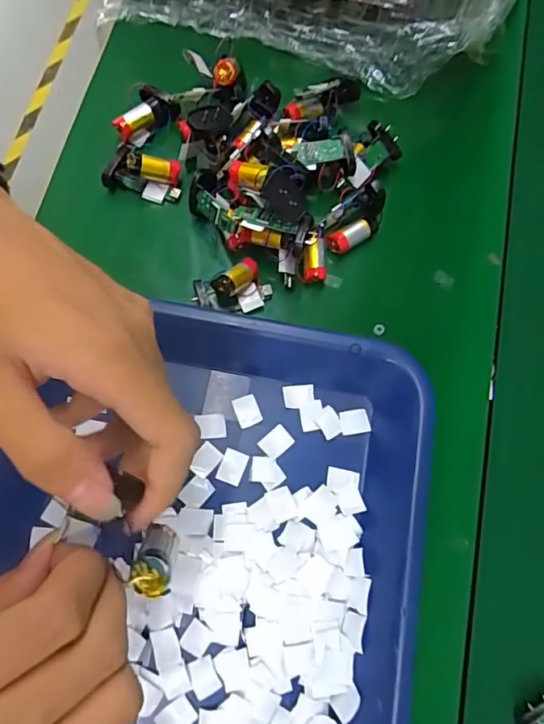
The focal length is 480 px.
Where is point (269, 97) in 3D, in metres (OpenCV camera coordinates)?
(-0.001, -0.193, 0.353)

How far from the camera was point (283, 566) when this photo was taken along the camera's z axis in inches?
11.31

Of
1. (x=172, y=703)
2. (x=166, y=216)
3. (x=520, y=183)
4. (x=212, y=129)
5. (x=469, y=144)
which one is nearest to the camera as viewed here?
(x=172, y=703)

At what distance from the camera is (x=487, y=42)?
398 millimetres

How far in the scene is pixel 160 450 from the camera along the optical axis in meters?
0.179

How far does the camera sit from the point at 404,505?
30.9cm

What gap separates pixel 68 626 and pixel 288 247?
246 mm

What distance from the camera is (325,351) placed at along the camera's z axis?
305 millimetres

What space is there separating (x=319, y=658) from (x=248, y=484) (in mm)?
105

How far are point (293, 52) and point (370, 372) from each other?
27.8 cm

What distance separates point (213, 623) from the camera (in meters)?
0.277

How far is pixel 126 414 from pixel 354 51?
352 millimetres

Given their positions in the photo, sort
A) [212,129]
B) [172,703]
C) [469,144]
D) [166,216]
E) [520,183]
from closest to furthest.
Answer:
[172,703], [212,129], [166,216], [469,144], [520,183]

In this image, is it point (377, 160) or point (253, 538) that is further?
point (377, 160)

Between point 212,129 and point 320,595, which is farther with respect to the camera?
point 212,129

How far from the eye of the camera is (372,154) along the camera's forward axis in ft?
1.168

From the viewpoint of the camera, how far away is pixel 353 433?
314 millimetres

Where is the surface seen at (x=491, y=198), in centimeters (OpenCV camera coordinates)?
(22.8, -16.9, 50.0)

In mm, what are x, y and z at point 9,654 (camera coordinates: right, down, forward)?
(-77, 86, 142)

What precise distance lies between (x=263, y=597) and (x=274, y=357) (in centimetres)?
14.4

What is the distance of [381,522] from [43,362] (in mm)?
226

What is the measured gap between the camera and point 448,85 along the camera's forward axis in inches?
17.05

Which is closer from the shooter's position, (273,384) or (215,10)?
(273,384)
